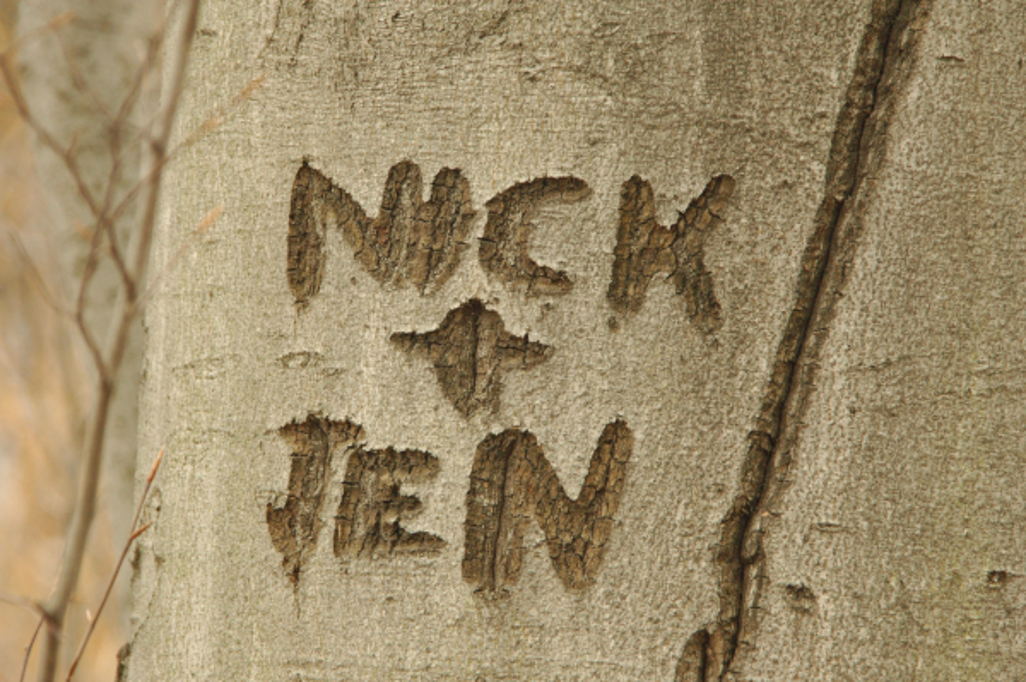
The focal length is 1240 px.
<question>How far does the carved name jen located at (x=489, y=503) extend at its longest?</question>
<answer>Estimated 0.187 meters.</answer>
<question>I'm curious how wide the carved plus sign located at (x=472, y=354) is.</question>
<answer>0.083 meters wide.</answer>
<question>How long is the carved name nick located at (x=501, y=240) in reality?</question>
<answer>It comes to about 0.224 meters.</answer>
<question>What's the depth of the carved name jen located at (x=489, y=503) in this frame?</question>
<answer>Maybe 0.664 meters.</answer>
